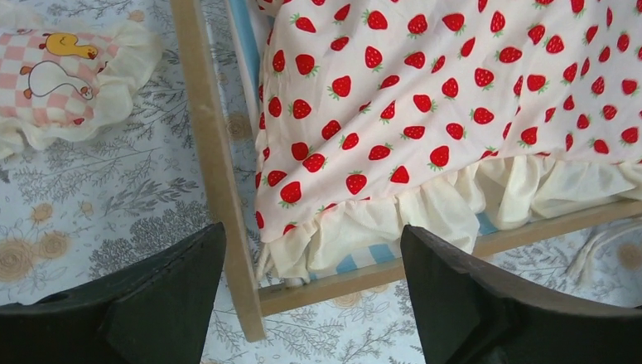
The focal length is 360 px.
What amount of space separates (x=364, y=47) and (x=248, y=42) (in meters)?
0.129

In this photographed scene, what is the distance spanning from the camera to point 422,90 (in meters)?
0.295

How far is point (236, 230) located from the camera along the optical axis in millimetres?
180

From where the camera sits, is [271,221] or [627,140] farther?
[627,140]

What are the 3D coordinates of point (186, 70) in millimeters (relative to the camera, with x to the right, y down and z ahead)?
(-68, -56, 179)

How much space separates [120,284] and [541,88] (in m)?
0.365

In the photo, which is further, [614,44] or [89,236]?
[89,236]

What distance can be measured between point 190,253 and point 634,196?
0.443m

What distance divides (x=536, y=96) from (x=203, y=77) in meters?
0.298

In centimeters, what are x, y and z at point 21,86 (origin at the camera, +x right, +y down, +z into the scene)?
(-29.3, -9.3, 34.3)

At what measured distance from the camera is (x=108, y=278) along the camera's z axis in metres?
0.088

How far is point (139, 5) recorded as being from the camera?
46.1cm

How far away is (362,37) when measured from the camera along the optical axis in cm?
28.0

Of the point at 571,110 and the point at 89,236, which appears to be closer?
the point at 571,110

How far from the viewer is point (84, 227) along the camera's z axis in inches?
15.31

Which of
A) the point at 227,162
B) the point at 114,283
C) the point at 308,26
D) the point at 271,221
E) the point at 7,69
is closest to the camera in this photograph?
the point at 114,283

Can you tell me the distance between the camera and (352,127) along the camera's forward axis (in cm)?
27.2

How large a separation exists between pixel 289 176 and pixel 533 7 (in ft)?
0.809

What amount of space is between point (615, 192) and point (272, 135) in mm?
352

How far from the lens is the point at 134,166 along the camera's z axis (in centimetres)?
41.3

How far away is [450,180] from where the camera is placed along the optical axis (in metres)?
0.329

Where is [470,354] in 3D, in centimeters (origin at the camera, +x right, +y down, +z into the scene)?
(3.6, 4.1, 8.4)

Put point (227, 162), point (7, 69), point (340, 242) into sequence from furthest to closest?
point (7, 69) > point (340, 242) > point (227, 162)
